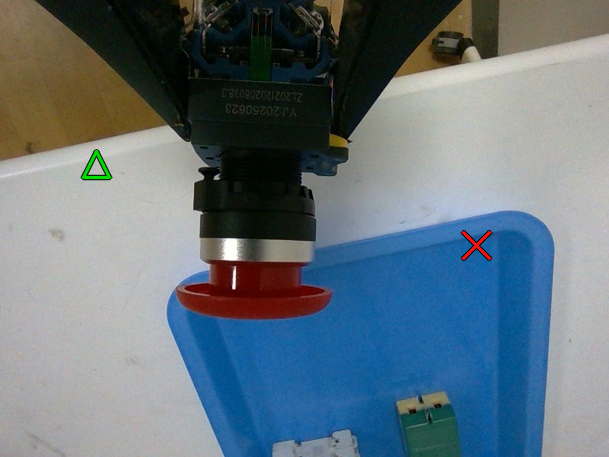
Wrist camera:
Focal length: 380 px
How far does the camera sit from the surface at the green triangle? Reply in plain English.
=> Depth: 9.7 in.
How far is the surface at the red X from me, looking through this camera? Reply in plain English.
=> Approximately 11.0 in.
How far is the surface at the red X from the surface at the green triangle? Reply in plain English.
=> approx 10.6 in
